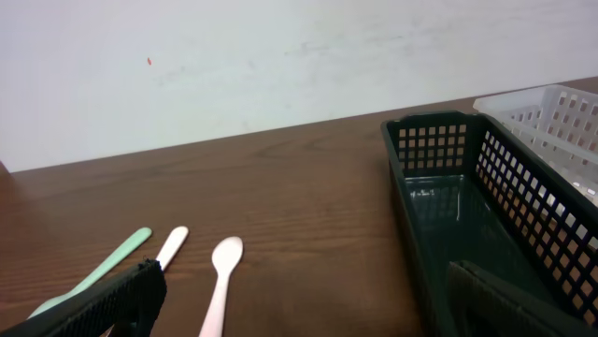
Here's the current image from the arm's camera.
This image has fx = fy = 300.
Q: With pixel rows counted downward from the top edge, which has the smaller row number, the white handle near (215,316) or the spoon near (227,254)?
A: the spoon
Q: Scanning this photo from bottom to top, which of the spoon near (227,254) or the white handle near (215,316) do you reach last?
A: the spoon
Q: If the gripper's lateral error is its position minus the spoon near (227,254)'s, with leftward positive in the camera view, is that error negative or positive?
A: negative
